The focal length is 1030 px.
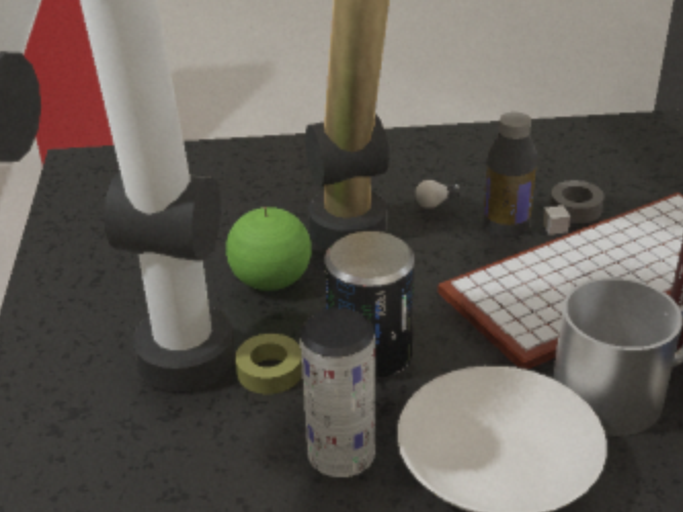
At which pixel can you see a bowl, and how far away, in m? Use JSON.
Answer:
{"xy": [501, 441], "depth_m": 0.822}

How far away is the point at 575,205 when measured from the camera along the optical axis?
106.6 cm

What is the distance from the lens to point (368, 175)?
3.311ft

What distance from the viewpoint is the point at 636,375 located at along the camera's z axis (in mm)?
791

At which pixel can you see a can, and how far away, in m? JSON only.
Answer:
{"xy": [339, 392], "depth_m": 0.740}

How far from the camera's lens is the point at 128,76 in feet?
2.336

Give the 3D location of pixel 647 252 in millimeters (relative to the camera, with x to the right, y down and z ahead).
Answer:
(294, -2, 1000)

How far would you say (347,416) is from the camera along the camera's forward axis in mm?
756

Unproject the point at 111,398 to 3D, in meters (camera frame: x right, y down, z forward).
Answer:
(-0.197, 0.123, 0.879)

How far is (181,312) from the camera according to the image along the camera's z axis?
33.50 inches

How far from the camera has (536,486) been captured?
0.783 meters

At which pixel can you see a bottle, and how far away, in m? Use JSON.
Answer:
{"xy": [509, 177], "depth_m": 1.016}

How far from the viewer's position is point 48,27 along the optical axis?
2.005 meters
